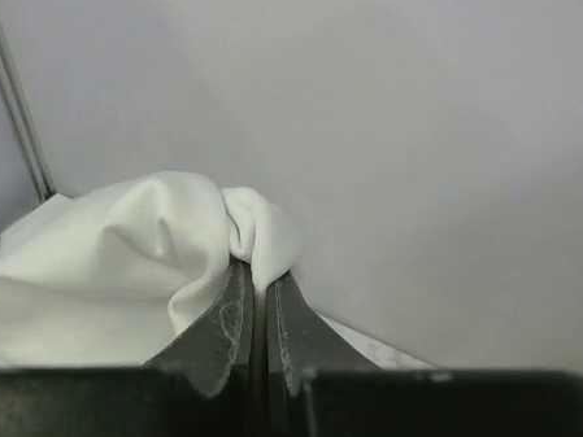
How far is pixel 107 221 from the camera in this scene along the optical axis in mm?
140

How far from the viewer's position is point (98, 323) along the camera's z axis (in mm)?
154

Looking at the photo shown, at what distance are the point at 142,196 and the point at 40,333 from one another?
0.058m

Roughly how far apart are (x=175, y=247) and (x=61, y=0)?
0.717m

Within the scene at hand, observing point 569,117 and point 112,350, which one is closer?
point 112,350

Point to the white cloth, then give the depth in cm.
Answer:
(103, 270), 14.5 cm

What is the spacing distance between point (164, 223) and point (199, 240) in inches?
0.45

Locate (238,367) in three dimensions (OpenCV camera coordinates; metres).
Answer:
(-0.008, 0.022, 0.077)

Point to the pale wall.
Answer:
(401, 87)

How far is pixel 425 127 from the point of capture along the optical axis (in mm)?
557

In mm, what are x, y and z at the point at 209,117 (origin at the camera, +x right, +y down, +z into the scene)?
(-115, -142, 703)

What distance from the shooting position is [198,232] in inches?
5.32

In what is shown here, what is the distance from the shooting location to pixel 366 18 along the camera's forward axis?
514mm

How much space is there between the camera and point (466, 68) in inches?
19.57

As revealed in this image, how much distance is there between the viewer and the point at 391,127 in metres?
0.577

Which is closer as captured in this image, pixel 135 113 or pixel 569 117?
pixel 569 117

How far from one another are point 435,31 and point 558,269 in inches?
11.88

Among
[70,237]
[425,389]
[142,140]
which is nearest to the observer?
[425,389]

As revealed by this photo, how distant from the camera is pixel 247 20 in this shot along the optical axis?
0.581 m
